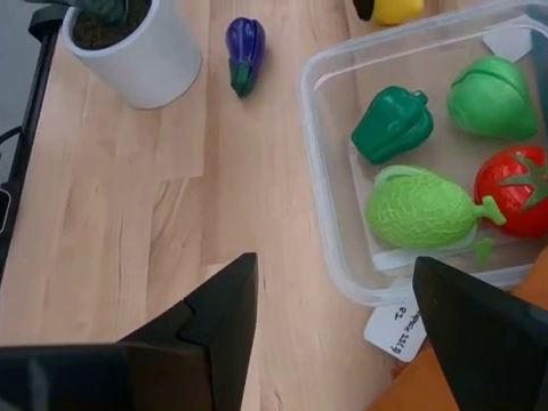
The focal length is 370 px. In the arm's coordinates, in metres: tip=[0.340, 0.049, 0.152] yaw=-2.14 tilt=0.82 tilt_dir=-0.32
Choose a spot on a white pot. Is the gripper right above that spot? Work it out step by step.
White pot: pixel (131, 49)
Going straight down, the gripper lands at: (370, 328)
Error right in the picture ≈ -0.167 m
Error up in the picture ≈ 0.211 m
Picture right, in the arm's axes = (cos(yaw), sin(yaw)) = (cos(-2.14), sin(-2.14)) = (-0.539, -0.842)
Picture up, in the arm's axes = (-sin(yaw), cos(yaw)) = (0.842, -0.539)
Move = error right · picture right + error up · picture up = -0.167 · (-0.539, -0.842) + 0.211 · (0.842, -0.539) = (0.268, 0.027) m
Target = tip + move = (0.340, 0.049) + (0.268, 0.027) = (0.608, 0.076) m
Distance to move = √(0.268² + 0.027²) = 0.269 m
Lined up (within 0.02 m)? 0.269 ≥ 0.02, so no
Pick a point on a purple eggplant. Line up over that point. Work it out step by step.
Purple eggplant: pixel (244, 47)
Going straight down, the gripper lands at: (370, 328)
Error right in the picture ≈ -0.087 m
Error up in the picture ≈ 0.233 m
Picture right, in the arm's axes = (cos(yaw), sin(yaw)) = (cos(-2.14), sin(-2.14)) = (-0.539, -0.842)
Picture up, in the arm's axes = (-sin(yaw), cos(yaw)) = (0.842, -0.539)
Move = error right · picture right + error up · picture up = -0.087 · (-0.539, -0.842) + 0.233 · (0.842, -0.539) = (0.243, -0.052) m
Target = tip + move = (0.340, 0.049) + (0.243, -0.052) = (0.583, -0.003) m
Distance to move = √(0.243² + (-0.052)²) = 0.249 m
Lined up already (within 0.02 m)? 0.249 ≥ 0.02, so no
